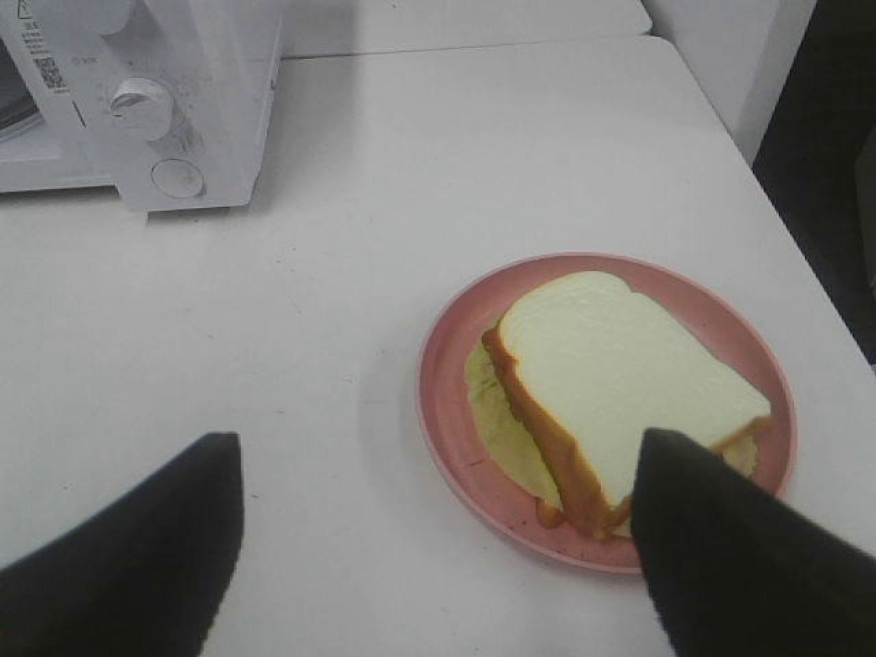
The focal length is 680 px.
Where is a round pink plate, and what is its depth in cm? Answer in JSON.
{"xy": [728, 336], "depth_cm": 41.6}
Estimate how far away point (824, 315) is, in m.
0.455
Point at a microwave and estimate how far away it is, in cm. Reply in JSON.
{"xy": [144, 96], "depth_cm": 43.1}
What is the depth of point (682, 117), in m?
0.609
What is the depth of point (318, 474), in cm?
39.1
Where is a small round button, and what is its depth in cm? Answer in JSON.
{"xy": [178, 178], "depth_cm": 50.0}
